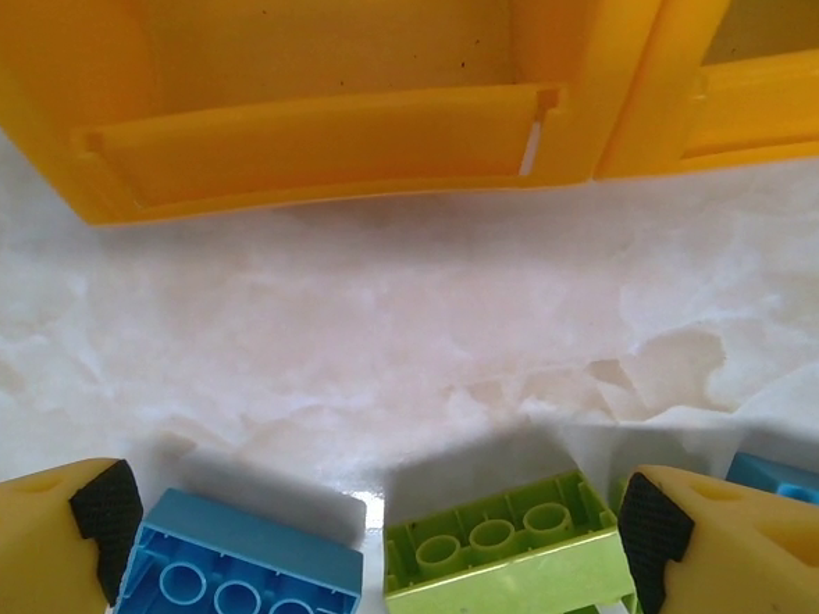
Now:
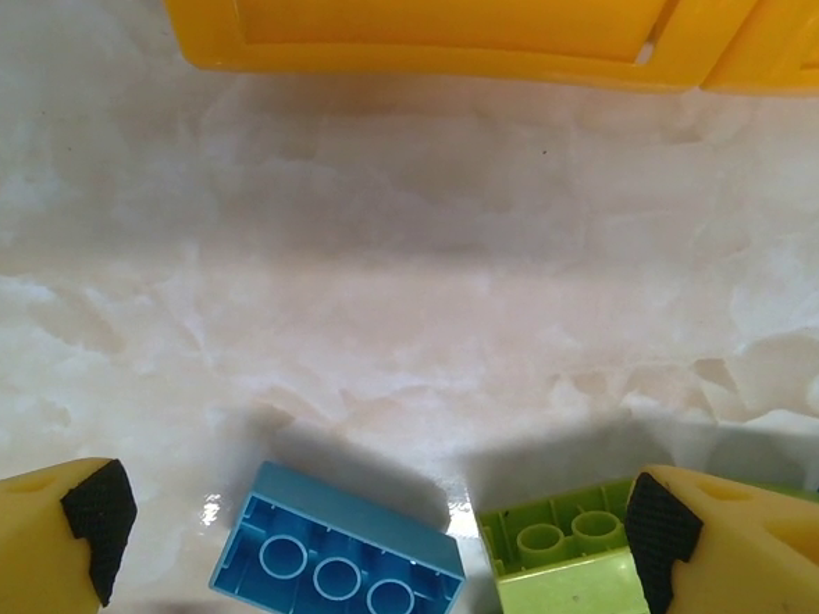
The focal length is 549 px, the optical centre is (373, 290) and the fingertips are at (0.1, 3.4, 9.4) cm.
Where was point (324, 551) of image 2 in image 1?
[228, 573]
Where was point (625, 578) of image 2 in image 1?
[509, 588]
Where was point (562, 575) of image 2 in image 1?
[448, 588]
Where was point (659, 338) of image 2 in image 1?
[551, 342]
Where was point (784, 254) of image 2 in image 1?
[670, 250]
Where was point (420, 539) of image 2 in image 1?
[320, 558]
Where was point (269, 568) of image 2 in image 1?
[169, 595]
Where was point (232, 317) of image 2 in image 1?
[127, 350]
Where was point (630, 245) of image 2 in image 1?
[512, 251]
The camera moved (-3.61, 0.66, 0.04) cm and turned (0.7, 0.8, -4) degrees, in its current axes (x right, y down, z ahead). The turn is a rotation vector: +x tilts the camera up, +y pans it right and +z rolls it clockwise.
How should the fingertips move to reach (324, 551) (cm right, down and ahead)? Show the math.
Same point in image 1: (228, 573)
Lens distortion: small
Corrected for the turn = (228, 573) rotated by (-0.7, -0.8, 4) degrees = (199, 571)
Disparity in x = 199 - 324 = -125 px
Pixels from centre = 199 - 373 = -174 px
Depth = (focal length * move right - pixels from centre * move ahead) / disparity = (549 * (-3.61) - (-174) * 0.04) / (-125) = (-1981.89 - (-6.96)) / (-125) = -1974.93 / (-125) = 15.8 cm
Right of the camera = (x - centre x) * depth / focal length = (324 - 373) * 15.8 / 549 = -1.4 cm
Down from the camera = (y - centre y) * depth / focal length = (551 - 290) * 15.8 / 549 = 7.5 cm
From the fingertips = (right, down, depth) - fingertips = (-1.4, 7.5, 15.8) - (0.1, 3.4, 9.4) = (-1.5, 4.1, 6.4) cm
Would closing now pinch that exact spot? no
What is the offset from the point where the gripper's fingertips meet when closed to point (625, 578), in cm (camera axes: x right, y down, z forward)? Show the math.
Same point in image 1: (509, 588)
Lens distortion: small
Corrected for the turn = (509, 588) rotated by (-0.7, -0.8, 4) degrees = (480, 604)
Disparity in x = 480 - 625 = -145 px
Pixels from centre = 480 - 373 = 107 px
Depth = (focal length * move right - pixels from centre * move ahead) / disparity = (549 * (-3.61) - 107 * 0.04) / (-145) = (-1981.89 - 4.28) / (-145) = -1986.17 / (-145) = 13.7 cm
Right of the camera: about 6.4 cm
Down from the camera: about 7.3 cm
From the fingertips = (right, down, depth) - fingertips = (6.4, 7.3, 13.7) - (0.1, 3.4, 9.4) = (6.3, 3.9, 4.3) cm
Would closing now pinch that exact spot? no
